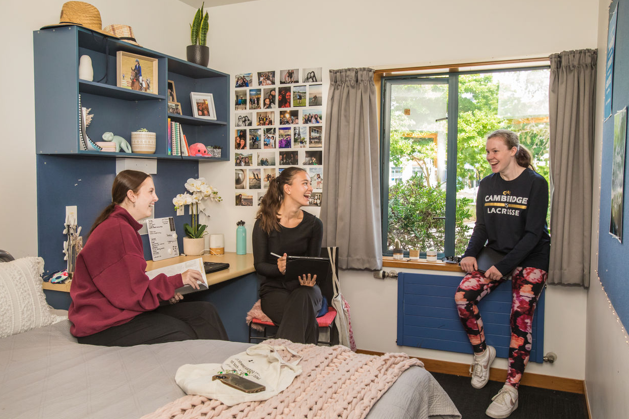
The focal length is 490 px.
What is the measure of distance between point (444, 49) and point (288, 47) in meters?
1.15

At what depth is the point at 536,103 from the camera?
3.23 m

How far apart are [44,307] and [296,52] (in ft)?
7.90

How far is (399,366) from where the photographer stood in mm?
1790

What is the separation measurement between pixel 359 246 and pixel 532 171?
1201 mm

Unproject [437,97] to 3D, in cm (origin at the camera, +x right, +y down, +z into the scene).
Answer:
(87, -79, 343)

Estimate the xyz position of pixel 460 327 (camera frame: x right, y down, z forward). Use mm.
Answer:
(982, 793, 3250)

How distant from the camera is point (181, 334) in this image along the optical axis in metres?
2.29

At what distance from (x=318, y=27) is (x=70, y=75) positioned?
5.72 feet

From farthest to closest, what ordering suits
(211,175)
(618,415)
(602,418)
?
(211,175)
(602,418)
(618,415)

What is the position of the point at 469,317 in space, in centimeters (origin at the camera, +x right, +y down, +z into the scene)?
(97, 68, 303)

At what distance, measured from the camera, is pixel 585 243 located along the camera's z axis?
287 cm

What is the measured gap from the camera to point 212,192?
3.79 meters

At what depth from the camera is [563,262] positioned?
2904mm

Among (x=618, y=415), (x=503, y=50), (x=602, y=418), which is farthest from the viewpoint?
(x=503, y=50)

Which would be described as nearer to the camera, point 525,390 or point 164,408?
point 164,408

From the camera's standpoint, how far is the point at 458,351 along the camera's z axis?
10.7 ft

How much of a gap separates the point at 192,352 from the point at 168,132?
178 centimetres

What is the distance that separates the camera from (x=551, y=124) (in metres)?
2.94

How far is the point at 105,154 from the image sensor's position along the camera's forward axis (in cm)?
283

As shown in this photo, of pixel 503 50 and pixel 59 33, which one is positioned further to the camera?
pixel 503 50

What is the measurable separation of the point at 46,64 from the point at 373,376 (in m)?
2.39

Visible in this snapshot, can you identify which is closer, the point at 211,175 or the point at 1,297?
the point at 1,297
